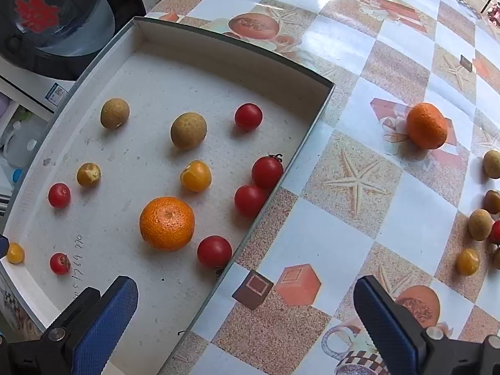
Suppose the white shallow tray @ x=168, y=69 gets nudged to the right in the picture; would it end up more centred?
Answer:
yes
If I flick the white shallow tray @ x=168, y=69 sideways toward whichever left-or-right border of the image is farthest, does it go right or left?
Answer:
right
Going by the picture, should the orange @ x=166, y=220 be shifted left or right to make it less off-centre?
Answer:
right
Should a centred tool travel away from or towards the right side of the frame to grab the orange @ x=166, y=220?
Answer:
away from
